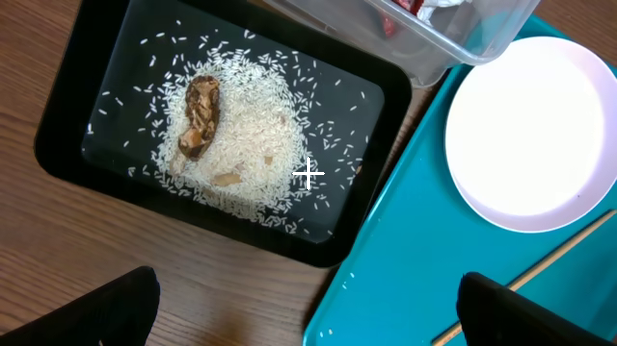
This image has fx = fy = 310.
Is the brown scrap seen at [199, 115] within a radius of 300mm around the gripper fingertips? Yes
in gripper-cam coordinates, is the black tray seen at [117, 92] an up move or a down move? Looks like up.
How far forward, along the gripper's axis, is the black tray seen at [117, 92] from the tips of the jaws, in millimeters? 212mm forward.
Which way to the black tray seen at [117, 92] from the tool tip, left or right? The black tray seen at [117, 92]? left.
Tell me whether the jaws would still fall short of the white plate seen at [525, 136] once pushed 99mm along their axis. Yes
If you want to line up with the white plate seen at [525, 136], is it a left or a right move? It's right for the white plate seen at [525, 136].
